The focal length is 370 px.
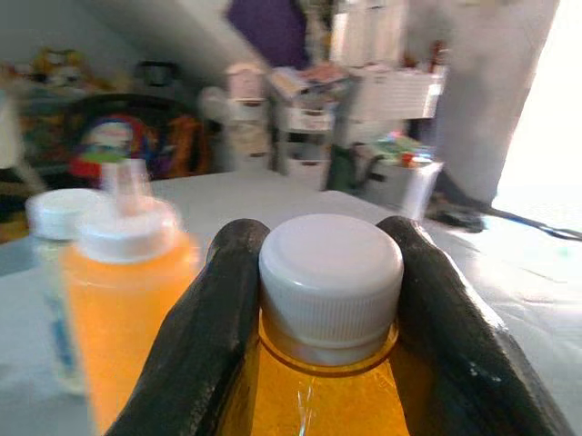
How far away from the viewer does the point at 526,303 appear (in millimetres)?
412

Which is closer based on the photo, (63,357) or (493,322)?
(493,322)

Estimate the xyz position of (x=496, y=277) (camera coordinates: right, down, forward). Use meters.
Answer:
(0.260, 0.080, 0.459)

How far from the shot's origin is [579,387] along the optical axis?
304 mm

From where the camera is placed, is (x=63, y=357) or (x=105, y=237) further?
(x=63, y=357)

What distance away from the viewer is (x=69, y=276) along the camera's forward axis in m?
0.148

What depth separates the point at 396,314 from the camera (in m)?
0.076

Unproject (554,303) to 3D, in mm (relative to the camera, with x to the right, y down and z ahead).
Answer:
(301, 102, 417)

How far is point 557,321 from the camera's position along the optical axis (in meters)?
0.387

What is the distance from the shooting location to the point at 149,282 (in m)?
0.151

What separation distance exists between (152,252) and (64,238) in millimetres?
100

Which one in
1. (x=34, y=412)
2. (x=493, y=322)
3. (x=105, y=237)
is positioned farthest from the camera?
(x=34, y=412)

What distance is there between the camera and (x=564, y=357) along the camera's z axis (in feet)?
1.100

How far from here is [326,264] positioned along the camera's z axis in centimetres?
7.0

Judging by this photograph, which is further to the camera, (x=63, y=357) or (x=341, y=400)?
(x=63, y=357)

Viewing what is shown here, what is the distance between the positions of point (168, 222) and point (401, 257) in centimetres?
11.1

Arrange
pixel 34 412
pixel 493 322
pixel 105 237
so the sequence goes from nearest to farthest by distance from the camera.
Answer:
pixel 493 322 → pixel 105 237 → pixel 34 412

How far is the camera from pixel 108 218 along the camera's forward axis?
5.72 inches

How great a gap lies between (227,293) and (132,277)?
99 millimetres

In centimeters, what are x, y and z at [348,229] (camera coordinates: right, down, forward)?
(1.3, 0.3, 8.1)

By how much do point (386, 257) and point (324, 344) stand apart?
2.1cm
